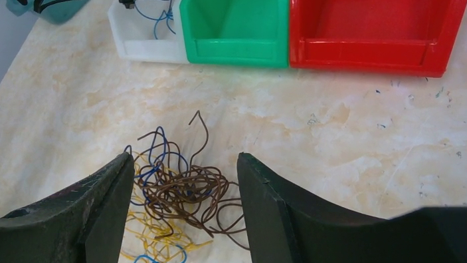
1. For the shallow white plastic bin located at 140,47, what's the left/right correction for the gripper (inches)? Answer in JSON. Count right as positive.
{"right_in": -2.6}
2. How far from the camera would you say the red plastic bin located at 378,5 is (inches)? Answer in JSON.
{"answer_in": 11.6}
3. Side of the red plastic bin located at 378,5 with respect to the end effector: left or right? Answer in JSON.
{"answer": "right"}
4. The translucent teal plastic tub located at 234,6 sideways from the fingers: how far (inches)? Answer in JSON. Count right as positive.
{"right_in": 2.3}
